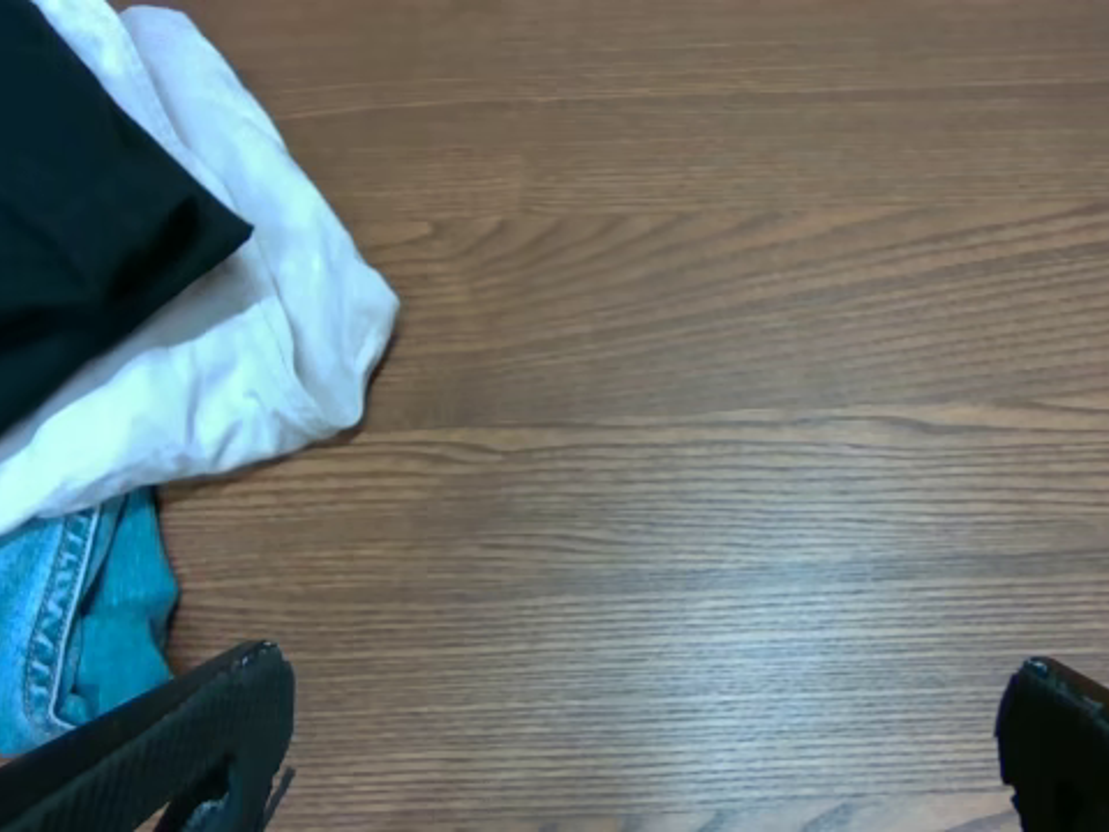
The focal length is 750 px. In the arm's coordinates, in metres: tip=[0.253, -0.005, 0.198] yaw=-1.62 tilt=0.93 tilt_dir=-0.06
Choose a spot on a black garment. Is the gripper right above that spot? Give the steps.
Black garment: at (72, 229)
Spot straight below the gripper: (633, 762)
Error right in the picture ≈ -0.188 m
Error up in the picture ≈ 0.151 m
Picture right, in the arm's axes = (cos(yaw), sin(yaw)) = (cos(-1.62), sin(-1.62)) = (-0.049, -0.999)
Picture up, in the arm's axes = (-sin(yaw), cos(yaw)) = (0.999, -0.049)
Move = error right × picture right + error up × picture up = -0.188 × (-0.049, -0.999) + 0.151 × (0.999, -0.049) = (0.160, 0.180) m
Target = tip + move = (0.253, -0.005) + (0.160, 0.180) = (0.413, 0.175) m
Distance to move = √(0.160² + 0.180²) = 0.241 m
Lined up (within 0.02 m)? 0.241 ≥ 0.02, so no
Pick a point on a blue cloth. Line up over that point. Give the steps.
Blue cloth: at (40, 608)
Spot straight below the gripper: (633, 762)
Error right in the picture ≈ -0.219 m
Error up in the picture ≈ 0.046 m
Picture right, in the arm's axes = (cos(yaw), sin(yaw)) = (cos(-1.62), sin(-1.62)) = (-0.049, -0.999)
Picture up, in the arm's axes = (-sin(yaw), cos(yaw)) = (0.999, -0.049)
Move = error right × picture right + error up × picture up = -0.219 × (-0.049, -0.999) + 0.046 × (0.999, -0.049) = (0.057, 0.217) m
Target = tip + move = (0.253, -0.005) + (0.057, 0.217) = (0.310, 0.212) m
Distance to move = √(0.057² + 0.217²) = 0.224 m
Lined up before the move (within 0.02 m)? 0.224 ≥ 0.02, so no
